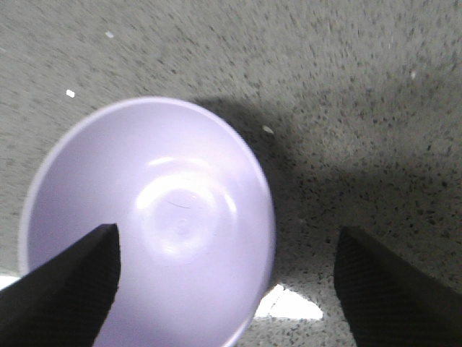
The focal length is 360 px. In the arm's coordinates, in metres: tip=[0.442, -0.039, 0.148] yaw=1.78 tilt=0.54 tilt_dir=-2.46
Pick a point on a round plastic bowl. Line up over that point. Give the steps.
Round plastic bowl: pixel (154, 166)
Where the gripper would land: (256, 236)
Offset right in the picture ~ -0.061 m
Offset up in the picture ~ 0.035 m
Picture right, in the arm's axes = (cos(yaw), sin(yaw)) = (cos(1.78), sin(1.78)) = (-0.208, 0.978)
Picture up, in the arm's axes = (-sin(yaw), cos(yaw)) = (-0.978, -0.208)
Move = offset right * picture right + offset up * picture up = -0.061 * (-0.208, 0.978) + 0.035 * (-0.978, -0.208) = (-0.022, -0.067) m
New position = tip + move = (0.442, -0.039) + (-0.022, -0.067) = (0.420, -0.106) m
Length of the move = sqrt((-0.022)**2 + (-0.067)**2) = 0.071 m
Lined up already (within 0.02 m)? 0.071 >= 0.02, so no
